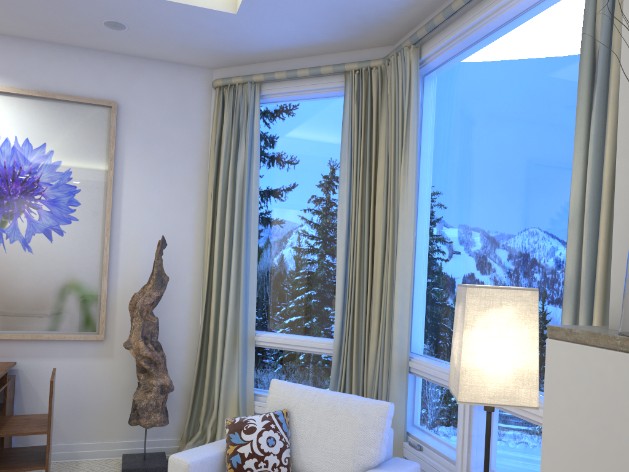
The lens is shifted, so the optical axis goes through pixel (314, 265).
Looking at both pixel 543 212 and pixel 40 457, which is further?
pixel 40 457

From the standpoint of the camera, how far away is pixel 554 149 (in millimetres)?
1924

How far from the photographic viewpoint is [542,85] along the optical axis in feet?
6.56

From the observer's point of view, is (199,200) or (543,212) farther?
(199,200)

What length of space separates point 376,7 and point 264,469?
7.12 feet

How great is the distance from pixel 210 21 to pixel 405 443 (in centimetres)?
237

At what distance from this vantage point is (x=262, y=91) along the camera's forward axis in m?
3.37

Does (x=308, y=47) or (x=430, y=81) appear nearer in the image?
(x=430, y=81)

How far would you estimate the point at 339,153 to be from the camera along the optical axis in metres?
3.23

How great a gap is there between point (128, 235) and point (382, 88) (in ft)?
5.81

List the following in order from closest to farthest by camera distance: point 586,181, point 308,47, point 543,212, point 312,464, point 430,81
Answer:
point 586,181
point 543,212
point 312,464
point 430,81
point 308,47

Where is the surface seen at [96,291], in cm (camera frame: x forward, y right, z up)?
(332, -133, -16)

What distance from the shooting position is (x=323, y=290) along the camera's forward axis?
3252 mm

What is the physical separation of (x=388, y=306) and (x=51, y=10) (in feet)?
7.64

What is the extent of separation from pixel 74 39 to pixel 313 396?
2.49 metres

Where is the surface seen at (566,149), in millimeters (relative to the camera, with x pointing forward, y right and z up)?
(1871, 867, 397)

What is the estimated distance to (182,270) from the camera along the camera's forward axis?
3.49 m

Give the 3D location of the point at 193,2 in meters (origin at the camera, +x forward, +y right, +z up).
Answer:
(2.69, -0.60, 1.30)

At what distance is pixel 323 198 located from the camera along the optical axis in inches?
129

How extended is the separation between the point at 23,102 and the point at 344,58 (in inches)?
74.8

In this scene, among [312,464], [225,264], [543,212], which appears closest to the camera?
[543,212]

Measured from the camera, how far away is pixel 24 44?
10.5 feet

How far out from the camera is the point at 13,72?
3.18 metres
